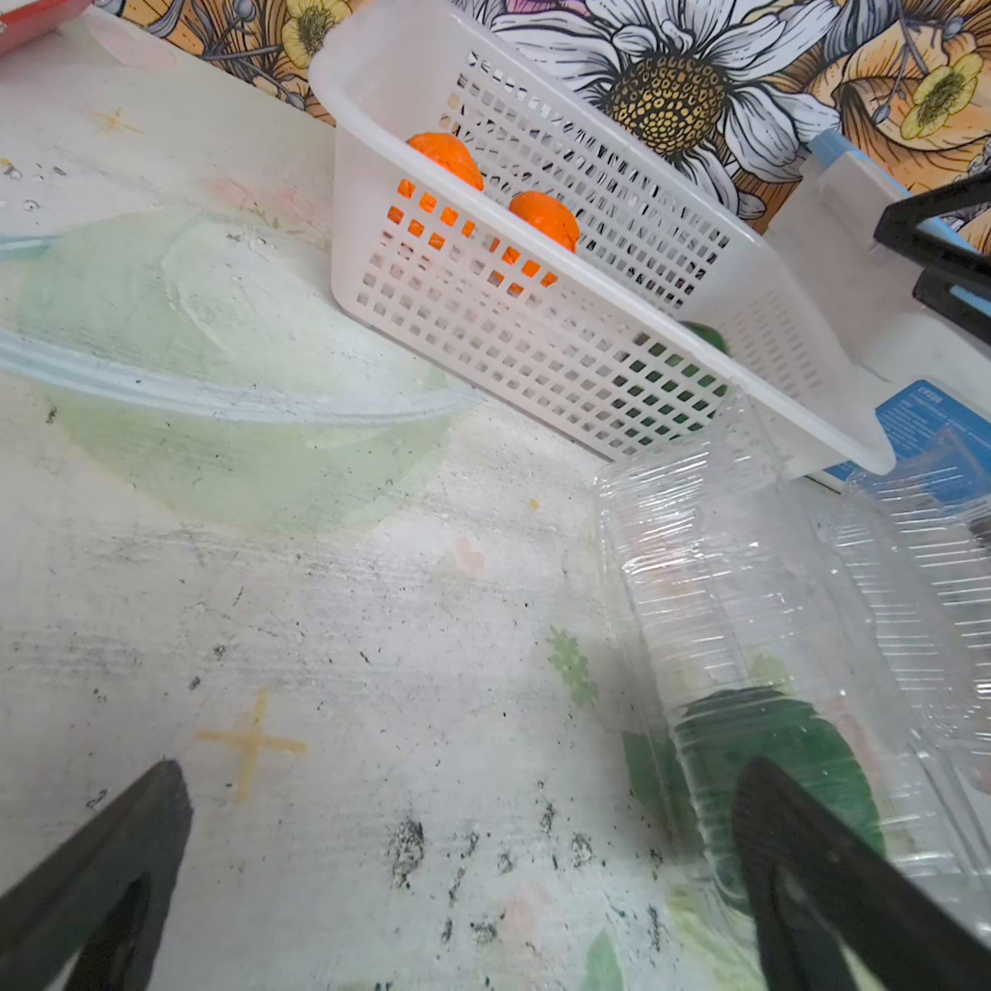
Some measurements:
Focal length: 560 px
Query: The orange fruit at 560,218, relative to the gripper: left side or right side?
Result: Right.
Query: The white basket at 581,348, relative to the gripper: left side or right side?
Result: Right.
Query: How far back from the lens is the orange fruit at 560,218?
Result: ~0.374 metres.
Query: What vertical offset, in the gripper frame, lies between the white basket and the gripper's approach axis?
Result: Up by 0.017 metres.
